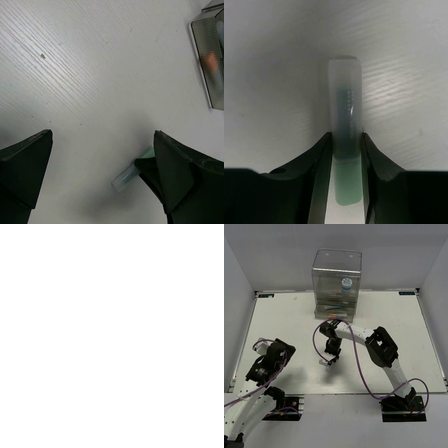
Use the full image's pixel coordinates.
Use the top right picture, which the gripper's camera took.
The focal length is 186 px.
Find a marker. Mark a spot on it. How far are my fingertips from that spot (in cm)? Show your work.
Where the fingertips would meet: at (347, 136), depth: about 14.9 cm
Marker: at (345, 123), depth: about 13.9 cm
Forward = object depth - fingertip depth = 13.9 - 14.9 = -1.0 cm
Right of the fingertips: about -0.1 cm
Down from the fingertips: about -1.1 cm
Distance = sqrt(forward^2 + right^2 + down^2) = sqrt((-1.0)^2 + (-0.1)^2 + (-1.1)^2) = 1.5 cm
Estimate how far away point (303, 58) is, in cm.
13.0
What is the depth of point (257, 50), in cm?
12.7
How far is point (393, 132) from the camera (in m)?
0.153
